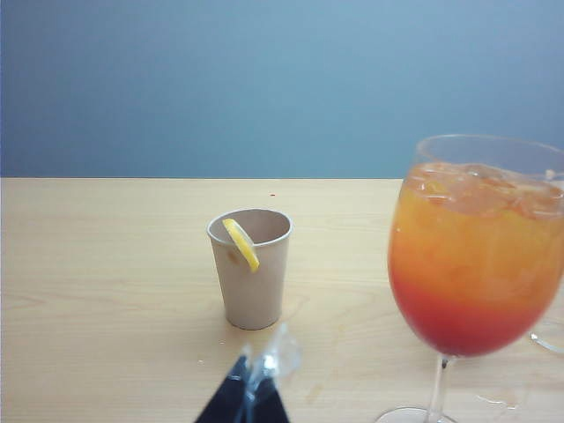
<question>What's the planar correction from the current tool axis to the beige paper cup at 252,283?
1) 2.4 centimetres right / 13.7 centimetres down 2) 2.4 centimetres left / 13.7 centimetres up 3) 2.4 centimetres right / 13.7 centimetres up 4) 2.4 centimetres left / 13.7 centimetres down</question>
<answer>4</answer>
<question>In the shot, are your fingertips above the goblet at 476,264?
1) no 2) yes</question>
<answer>1</answer>
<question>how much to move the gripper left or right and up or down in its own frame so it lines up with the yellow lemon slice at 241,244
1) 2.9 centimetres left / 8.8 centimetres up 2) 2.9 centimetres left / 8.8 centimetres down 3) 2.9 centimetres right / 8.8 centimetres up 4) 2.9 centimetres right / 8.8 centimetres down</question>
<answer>2</answer>
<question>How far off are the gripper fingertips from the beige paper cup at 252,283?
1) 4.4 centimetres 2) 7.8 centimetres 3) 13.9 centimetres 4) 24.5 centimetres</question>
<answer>4</answer>
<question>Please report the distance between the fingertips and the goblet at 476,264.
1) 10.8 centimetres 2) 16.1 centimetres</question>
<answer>1</answer>
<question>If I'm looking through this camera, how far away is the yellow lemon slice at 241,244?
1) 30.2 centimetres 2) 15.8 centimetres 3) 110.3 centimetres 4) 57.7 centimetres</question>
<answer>1</answer>
